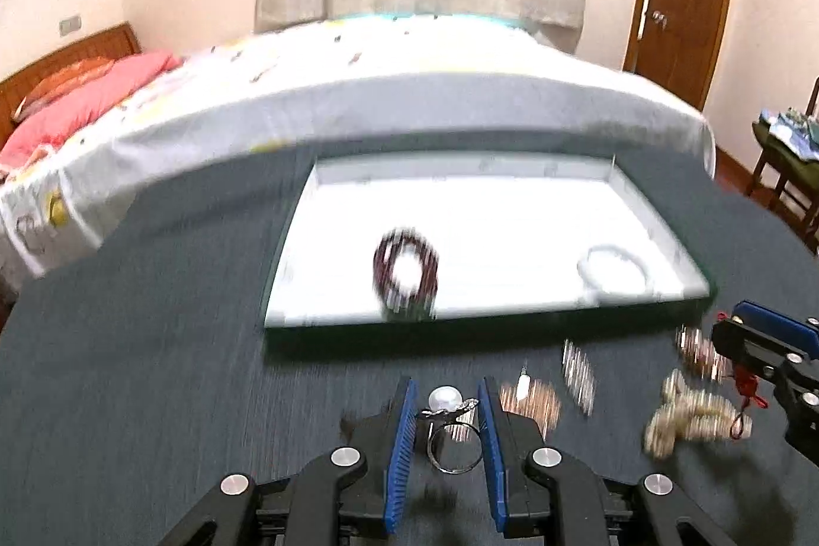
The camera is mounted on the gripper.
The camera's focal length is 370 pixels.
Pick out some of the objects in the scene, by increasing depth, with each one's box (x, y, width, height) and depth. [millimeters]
1. silver hair clip: [562, 339, 34, 78]; 208 mm
2. white tray: [265, 152, 445, 175]; 304 mm

